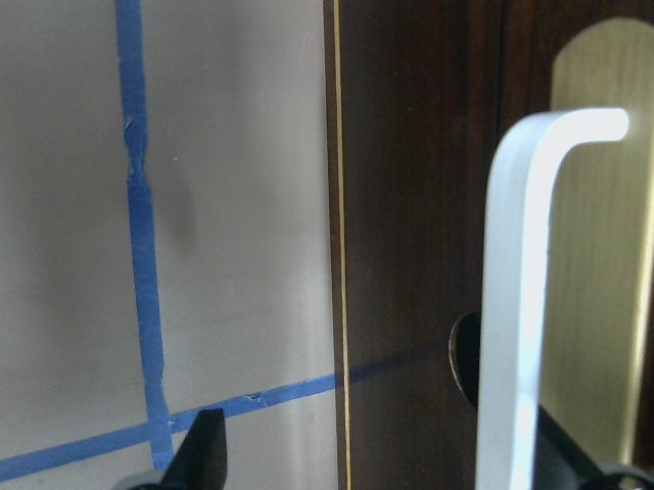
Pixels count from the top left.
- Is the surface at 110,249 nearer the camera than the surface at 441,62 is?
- nope
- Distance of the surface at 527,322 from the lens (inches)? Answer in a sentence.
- From the look of it, the surface at 527,322 is 4.8 in from the camera.
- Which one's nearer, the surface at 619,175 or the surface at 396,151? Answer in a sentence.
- Measured from the camera, the closer of the surface at 619,175 and the surface at 396,151 is the surface at 619,175.
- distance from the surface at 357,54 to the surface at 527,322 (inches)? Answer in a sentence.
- Between the surface at 357,54 and the surface at 527,322, the distance is 5.7 in.
